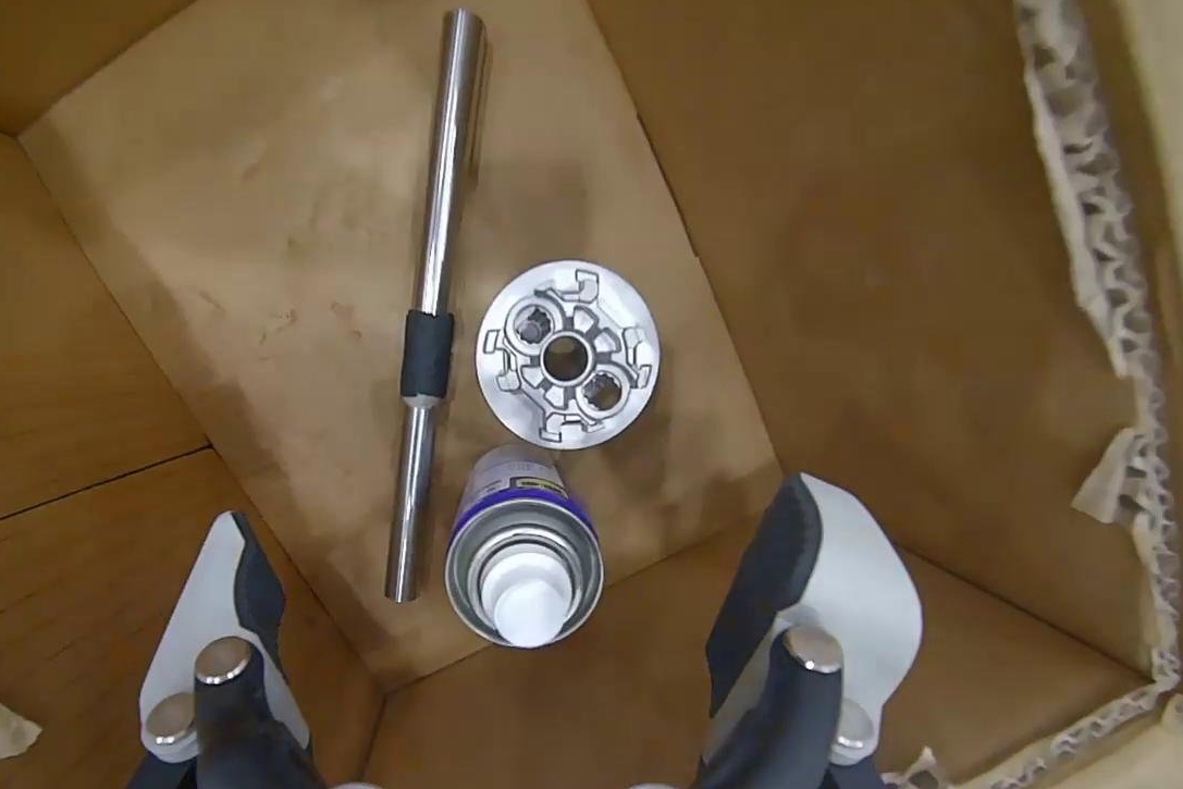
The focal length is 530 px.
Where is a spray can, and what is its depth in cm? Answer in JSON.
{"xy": [524, 572], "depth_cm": 14.5}
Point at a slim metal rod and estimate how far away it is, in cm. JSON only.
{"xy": [465, 38], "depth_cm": 18.2}
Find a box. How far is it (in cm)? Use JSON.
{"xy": [140, 130], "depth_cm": 19.4}
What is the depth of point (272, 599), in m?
0.10
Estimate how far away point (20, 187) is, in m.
0.18
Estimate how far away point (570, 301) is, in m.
0.17
